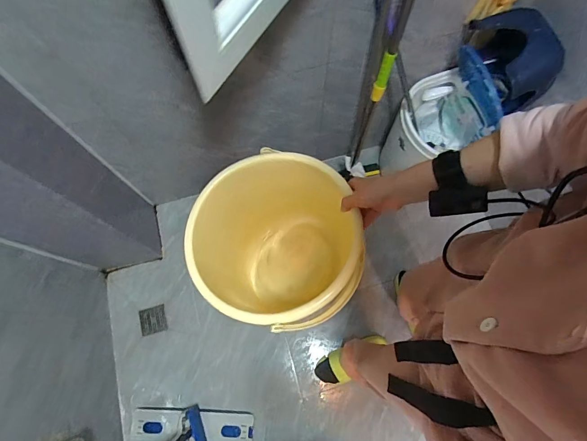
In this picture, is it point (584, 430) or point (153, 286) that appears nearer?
point (584, 430)

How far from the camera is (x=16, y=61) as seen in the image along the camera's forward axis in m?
0.686

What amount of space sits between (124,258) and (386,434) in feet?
3.780

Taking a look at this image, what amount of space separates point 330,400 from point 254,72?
1116 mm

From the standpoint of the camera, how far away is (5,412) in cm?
85.1

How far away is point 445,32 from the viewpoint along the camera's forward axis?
1.043m

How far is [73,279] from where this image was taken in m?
1.216

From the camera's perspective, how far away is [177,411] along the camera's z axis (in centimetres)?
127.6

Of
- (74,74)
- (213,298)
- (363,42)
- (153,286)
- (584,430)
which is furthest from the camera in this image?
(153,286)

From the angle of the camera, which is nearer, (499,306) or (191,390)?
(499,306)

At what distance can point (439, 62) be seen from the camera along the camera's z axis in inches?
45.40

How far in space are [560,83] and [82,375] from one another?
5.492ft

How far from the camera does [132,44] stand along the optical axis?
2.409 ft

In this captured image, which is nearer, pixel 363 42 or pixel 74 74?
pixel 74 74

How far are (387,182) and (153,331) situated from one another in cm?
116.6

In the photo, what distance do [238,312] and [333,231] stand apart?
405mm

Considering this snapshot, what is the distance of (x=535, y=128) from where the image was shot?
1.348 feet

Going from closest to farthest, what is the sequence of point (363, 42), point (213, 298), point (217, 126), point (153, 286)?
point (213, 298) < point (363, 42) < point (217, 126) < point (153, 286)

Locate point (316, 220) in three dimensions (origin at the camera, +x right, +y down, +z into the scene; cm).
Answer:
(5.6, -0.1, 86.8)

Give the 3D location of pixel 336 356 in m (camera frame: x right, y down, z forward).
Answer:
(0.158, 0.501, 1.291)

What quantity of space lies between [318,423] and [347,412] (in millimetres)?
107

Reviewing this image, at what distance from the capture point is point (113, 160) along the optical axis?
1.116 metres

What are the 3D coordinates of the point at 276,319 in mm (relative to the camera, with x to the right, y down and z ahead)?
(-27, 157, 556)
